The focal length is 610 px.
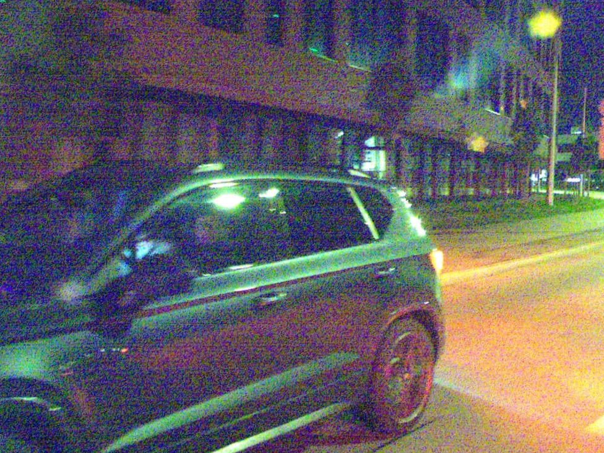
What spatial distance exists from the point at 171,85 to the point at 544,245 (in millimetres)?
9731

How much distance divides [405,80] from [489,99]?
14804 millimetres

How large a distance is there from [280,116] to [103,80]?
10.8 metres

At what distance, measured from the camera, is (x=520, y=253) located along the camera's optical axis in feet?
39.8

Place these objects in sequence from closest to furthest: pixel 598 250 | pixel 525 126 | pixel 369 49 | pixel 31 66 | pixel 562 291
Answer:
1. pixel 562 291
2. pixel 31 66
3. pixel 598 250
4. pixel 369 49
5. pixel 525 126

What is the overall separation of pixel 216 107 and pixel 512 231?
8.68m

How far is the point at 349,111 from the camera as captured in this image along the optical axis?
2166cm

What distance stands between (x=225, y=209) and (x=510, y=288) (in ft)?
22.3

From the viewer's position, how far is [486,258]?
11.1 meters

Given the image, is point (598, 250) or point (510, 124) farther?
point (510, 124)

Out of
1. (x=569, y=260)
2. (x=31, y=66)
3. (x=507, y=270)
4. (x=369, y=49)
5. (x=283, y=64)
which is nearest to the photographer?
(x=507, y=270)

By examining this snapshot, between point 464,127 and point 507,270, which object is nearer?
point 507,270

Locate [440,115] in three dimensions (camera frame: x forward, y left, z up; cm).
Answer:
(2571, -557, 437)

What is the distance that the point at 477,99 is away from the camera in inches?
1143

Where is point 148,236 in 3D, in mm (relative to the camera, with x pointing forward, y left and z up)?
(3921, 1000, -62)

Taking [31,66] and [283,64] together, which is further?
[283,64]

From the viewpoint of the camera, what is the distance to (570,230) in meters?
17.6

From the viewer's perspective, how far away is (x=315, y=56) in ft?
60.7

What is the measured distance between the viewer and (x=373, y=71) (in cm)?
1751

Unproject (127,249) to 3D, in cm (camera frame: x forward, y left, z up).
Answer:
(415, 121, -15)

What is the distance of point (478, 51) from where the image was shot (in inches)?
1132

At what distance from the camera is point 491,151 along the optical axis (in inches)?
1509

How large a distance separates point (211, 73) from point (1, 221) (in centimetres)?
1232
